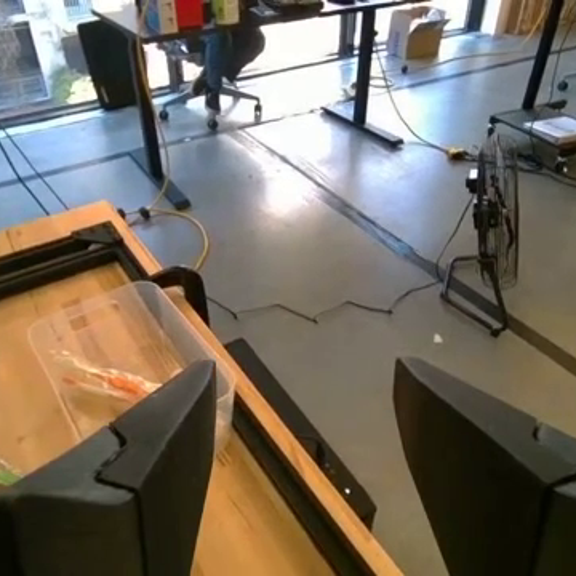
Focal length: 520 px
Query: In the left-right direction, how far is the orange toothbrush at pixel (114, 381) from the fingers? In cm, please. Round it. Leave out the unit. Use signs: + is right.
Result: -16
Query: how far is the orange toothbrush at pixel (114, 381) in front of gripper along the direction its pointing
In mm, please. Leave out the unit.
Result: 356
